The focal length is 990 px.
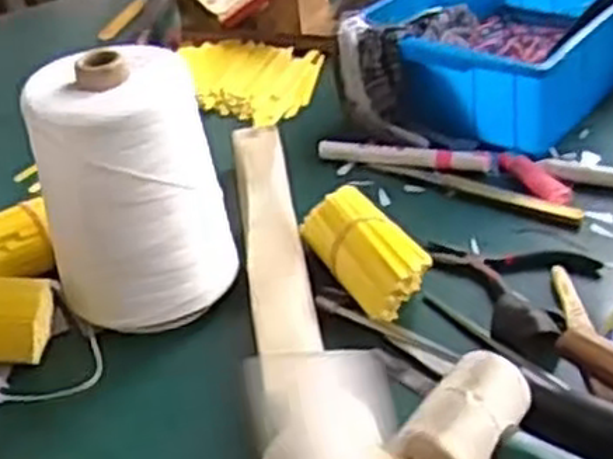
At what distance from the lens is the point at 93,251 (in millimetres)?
633

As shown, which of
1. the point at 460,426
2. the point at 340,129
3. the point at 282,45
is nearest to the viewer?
the point at 460,426

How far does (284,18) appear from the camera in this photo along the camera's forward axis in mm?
1043

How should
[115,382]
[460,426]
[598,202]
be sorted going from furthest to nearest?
[598,202] → [115,382] → [460,426]

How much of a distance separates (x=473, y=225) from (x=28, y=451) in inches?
14.13

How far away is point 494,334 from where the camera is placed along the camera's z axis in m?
0.617

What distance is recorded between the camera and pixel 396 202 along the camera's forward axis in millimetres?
779

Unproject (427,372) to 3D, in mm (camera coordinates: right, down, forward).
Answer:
(74, 88, 601)

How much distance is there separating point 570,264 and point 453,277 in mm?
82

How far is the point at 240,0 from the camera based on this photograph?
107.6 centimetres

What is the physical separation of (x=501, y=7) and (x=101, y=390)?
2.224ft

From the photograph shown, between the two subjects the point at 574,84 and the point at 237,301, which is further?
the point at 574,84

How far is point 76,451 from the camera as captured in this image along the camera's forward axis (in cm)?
57.2

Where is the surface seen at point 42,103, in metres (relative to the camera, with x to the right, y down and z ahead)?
(-0.154, -0.074, 0.600)

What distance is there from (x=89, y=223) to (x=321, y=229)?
0.155 metres

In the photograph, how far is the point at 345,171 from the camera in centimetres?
82.9

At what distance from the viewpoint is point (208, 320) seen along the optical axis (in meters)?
0.653

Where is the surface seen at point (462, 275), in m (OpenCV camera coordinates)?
(0.107, 0.032, 0.671)

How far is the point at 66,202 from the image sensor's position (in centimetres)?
62.4

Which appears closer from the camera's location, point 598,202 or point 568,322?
point 568,322

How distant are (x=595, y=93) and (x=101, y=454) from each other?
1.719 ft

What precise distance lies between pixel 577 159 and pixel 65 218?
0.414 meters

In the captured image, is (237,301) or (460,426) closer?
(460,426)
